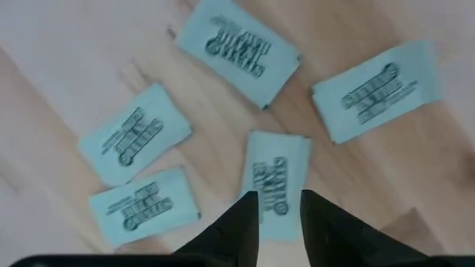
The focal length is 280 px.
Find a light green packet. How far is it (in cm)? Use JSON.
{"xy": [224, 38], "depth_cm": 14.5}
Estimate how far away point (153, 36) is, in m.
0.148
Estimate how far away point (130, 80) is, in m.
0.152
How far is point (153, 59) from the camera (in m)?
0.150
